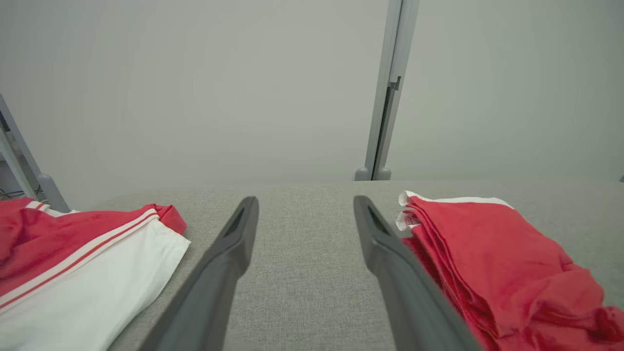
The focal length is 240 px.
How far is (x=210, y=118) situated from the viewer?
0.639 meters

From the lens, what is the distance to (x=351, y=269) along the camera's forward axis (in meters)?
0.238

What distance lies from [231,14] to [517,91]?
0.782 m

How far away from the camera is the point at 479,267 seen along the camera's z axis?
0.188 m

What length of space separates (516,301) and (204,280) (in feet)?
0.682

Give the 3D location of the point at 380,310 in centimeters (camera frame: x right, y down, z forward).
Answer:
(5.7, 10.4, 20.0)

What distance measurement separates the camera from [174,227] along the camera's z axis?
257mm

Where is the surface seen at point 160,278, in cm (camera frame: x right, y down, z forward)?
(-13.9, 8.4, 21.5)

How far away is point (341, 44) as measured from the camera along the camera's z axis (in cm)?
57.7

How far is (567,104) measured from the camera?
68.5 cm

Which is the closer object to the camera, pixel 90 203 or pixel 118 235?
pixel 118 235

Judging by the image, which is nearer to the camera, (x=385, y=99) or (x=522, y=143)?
(x=385, y=99)

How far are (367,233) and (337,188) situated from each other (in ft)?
1.026

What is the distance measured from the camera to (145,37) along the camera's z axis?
53.2cm

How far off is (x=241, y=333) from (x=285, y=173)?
580 mm

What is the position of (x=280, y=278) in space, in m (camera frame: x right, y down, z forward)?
(-0.031, 0.088, 0.228)

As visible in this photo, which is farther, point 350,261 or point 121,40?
point 121,40

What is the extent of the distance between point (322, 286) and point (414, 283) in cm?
17.0

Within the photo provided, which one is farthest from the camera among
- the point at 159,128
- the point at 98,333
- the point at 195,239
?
the point at 159,128

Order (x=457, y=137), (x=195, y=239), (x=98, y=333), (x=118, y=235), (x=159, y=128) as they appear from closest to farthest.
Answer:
(x=98, y=333) → (x=118, y=235) → (x=195, y=239) → (x=159, y=128) → (x=457, y=137)

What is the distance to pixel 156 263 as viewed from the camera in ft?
0.721

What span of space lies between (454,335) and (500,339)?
0.150m

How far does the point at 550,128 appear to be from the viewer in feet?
2.371
